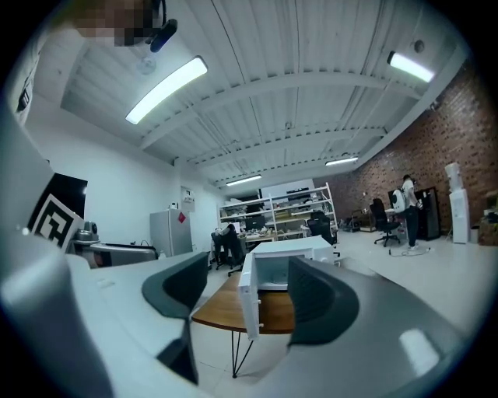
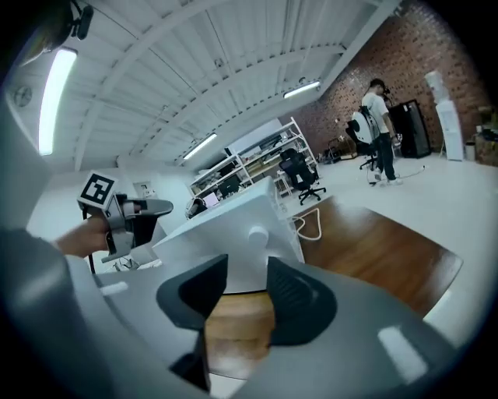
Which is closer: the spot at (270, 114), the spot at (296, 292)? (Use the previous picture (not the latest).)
spot at (296, 292)
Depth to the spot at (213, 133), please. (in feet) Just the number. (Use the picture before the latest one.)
8.1
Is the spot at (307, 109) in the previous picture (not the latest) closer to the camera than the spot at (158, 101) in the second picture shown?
No
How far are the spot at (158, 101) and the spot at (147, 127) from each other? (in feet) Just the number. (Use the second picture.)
2.3
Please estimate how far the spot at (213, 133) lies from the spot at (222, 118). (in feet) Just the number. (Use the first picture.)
1.5
